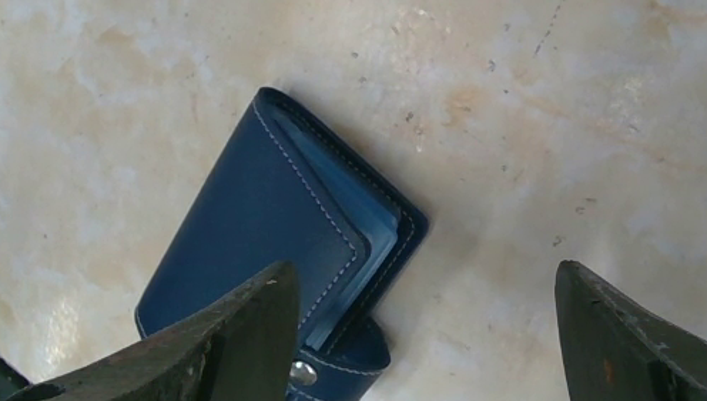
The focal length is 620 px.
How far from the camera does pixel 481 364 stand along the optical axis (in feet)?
0.638

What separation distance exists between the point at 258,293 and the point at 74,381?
40 mm

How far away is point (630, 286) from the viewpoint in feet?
0.544

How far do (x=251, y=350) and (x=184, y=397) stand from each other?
2.8 cm

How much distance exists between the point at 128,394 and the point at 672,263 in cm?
14.0

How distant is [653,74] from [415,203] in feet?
0.270

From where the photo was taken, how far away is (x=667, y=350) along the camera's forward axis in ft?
0.280

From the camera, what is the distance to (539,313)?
0.596 ft

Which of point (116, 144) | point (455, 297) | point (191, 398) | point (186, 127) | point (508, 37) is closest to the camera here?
point (191, 398)

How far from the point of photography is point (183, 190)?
25.6 cm

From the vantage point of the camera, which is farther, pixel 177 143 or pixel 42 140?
pixel 42 140

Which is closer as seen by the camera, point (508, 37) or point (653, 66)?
point (653, 66)

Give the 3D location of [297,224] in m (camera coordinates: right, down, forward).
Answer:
(-0.016, 0.007, 0.193)

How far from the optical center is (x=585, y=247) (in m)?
0.172

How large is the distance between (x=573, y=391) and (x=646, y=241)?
0.191ft

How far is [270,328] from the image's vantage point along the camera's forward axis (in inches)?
4.90

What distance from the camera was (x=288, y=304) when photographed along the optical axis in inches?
5.44

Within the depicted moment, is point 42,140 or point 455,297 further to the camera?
point 42,140

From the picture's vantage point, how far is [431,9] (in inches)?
7.41

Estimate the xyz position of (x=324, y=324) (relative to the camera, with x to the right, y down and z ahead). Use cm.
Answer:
(-0.8, 3.8, 19.3)

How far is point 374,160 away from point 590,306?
10.8 cm

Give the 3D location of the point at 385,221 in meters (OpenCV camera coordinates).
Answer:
(0.011, 0.007, 0.194)

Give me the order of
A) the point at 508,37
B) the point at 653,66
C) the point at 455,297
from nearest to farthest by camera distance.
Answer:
the point at 653,66
the point at 508,37
the point at 455,297
